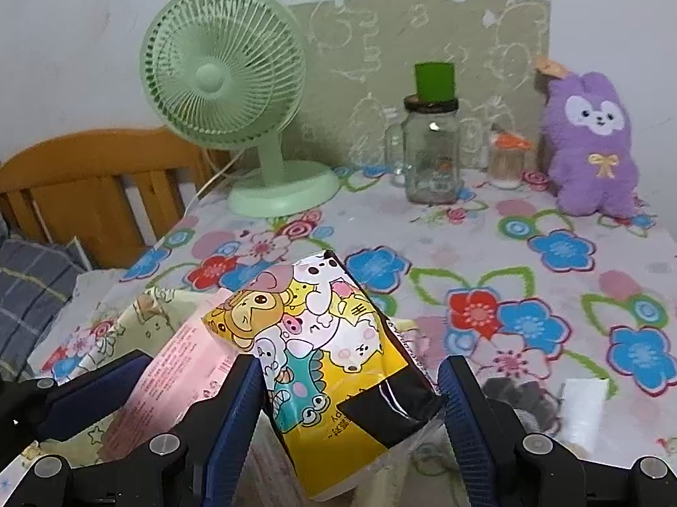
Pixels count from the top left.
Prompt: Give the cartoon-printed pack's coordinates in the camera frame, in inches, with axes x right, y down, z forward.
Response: [0.0, 1.4, 4.2]

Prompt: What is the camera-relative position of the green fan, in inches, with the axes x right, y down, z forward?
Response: [-5.6, -8.8, 15.7]

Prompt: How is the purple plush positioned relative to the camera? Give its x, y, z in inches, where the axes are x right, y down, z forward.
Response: [12.4, -7.3, 18.2]

